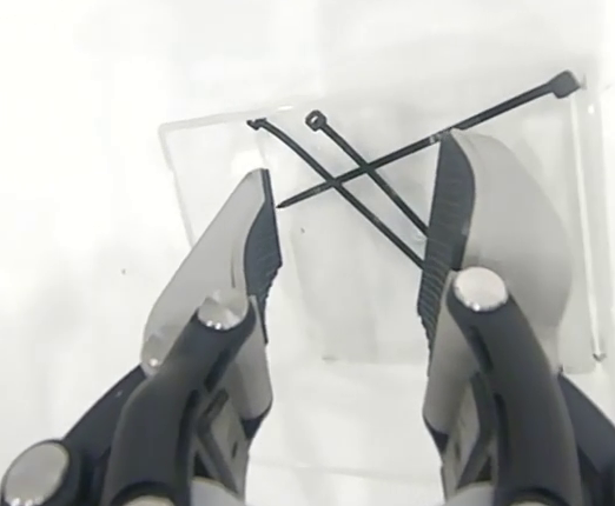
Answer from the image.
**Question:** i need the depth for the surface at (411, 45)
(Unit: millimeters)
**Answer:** The camera is 128 millimeters from the surface at (411, 45).

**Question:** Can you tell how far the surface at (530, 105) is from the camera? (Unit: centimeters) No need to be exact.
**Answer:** Its depth is about 12 centimeters.

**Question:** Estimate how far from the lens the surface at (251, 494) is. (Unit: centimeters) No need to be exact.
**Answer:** Its depth is about 22 centimeters.

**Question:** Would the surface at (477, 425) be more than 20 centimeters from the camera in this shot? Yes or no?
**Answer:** no

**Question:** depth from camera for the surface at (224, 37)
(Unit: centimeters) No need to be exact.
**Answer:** Close to 15 centimeters.

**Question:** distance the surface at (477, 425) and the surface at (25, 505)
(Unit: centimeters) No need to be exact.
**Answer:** Around 6 centimeters.

